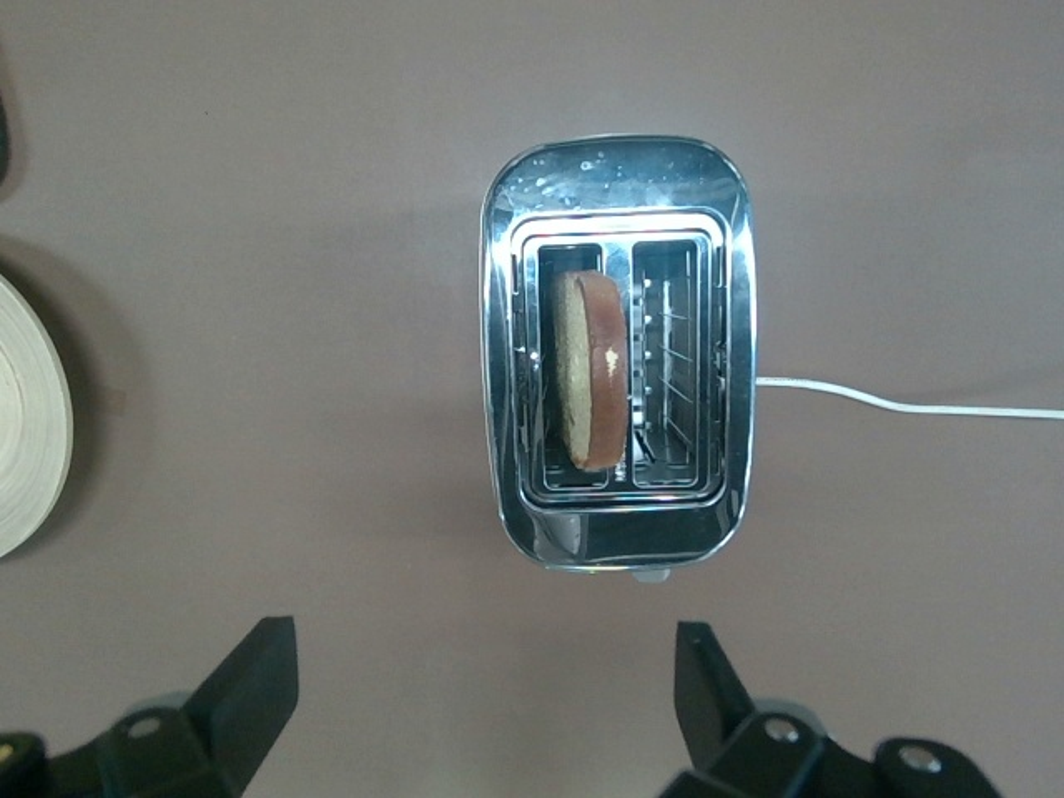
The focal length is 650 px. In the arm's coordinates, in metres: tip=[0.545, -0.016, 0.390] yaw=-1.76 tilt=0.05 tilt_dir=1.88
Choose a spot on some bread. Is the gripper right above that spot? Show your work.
Bread: at (589, 316)
Where the gripper would land: (529, 453)
Gap right in the image ≈ 0.032 m
Gap up in the image ≈ 0.078 m
Image right, in the arm's axes = (cos(yaw), sin(yaw)) = (cos(-1.76), sin(-1.76)) = (-0.188, -0.982)
Image up, in the arm's axes = (-sin(yaw), cos(yaw)) = (0.982, -0.188)
Move = gap right * image right + gap up * image up = 0.032 * (-0.188, -0.982) + 0.078 * (0.982, -0.188) = (0.071, -0.046) m
Target = tip + move = (0.545, -0.016) + (0.071, -0.046) = (0.616, -0.062) m
Distance to move = sqrt(0.071^2 + (-0.046)^2) = 0.085 m
Lined up (within 0.02 m)? 0.085 >= 0.02, so no
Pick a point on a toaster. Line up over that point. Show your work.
Toaster: at (649, 211)
Where the gripper would land: (529, 453)
Gap right in the image ≈ 0.067 m
Gap up in the image ≈ 0.134 m
Image right, in the arm's axes = (cos(yaw), sin(yaw)) = (cos(-1.76), sin(-1.76)) = (-0.188, -0.982)
Image up, in the arm's axes = (-sin(yaw), cos(yaw)) = (0.982, -0.188)
Move = gap right * image right + gap up * image up = 0.067 * (-0.188, -0.982) + 0.134 * (0.982, -0.188) = (0.119, -0.091) m
Target = tip + move = (0.545, -0.016) + (0.119, -0.091) = (0.664, -0.107) m
Distance to move = sqrt(0.119^2 + (-0.091)^2) = 0.150 m
Lined up before the move (within 0.02 m)? 0.150 >= 0.02, so no
